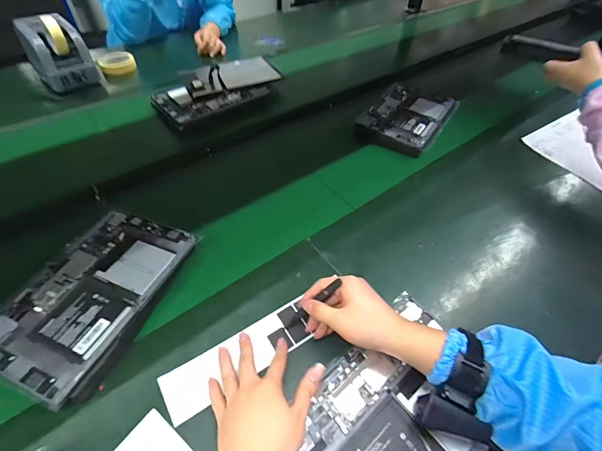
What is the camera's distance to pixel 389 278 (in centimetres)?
53.3

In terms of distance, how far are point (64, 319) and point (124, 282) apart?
7.8 centimetres

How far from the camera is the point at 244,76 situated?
0.836 m

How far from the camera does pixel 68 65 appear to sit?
2.755 feet

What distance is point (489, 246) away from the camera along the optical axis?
0.576 m

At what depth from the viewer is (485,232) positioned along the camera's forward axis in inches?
23.37

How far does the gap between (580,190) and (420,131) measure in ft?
1.148

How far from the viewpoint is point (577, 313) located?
20.99 inches

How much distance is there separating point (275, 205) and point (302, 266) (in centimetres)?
15.9

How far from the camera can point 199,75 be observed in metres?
0.849

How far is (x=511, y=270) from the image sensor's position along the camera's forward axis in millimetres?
549

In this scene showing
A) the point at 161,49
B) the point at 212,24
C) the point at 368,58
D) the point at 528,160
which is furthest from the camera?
the point at 368,58

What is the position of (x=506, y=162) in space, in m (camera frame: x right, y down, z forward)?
(0.498, -0.155, 0.800)

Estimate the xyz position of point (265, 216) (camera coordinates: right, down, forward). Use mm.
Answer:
(-66, -19, 634)

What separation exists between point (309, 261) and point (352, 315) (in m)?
0.157

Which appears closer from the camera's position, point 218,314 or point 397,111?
point 218,314

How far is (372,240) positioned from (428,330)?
0.198 meters

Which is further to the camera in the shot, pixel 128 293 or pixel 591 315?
pixel 591 315

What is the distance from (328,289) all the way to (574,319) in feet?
1.353

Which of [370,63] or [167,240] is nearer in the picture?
[167,240]

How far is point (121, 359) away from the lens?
1.393ft

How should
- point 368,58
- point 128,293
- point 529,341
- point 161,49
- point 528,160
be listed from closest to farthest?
1. point 529,341
2. point 128,293
3. point 528,160
4. point 161,49
5. point 368,58

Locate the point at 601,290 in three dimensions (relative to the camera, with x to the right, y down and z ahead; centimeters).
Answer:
(47.7, 10.2, 53.5)
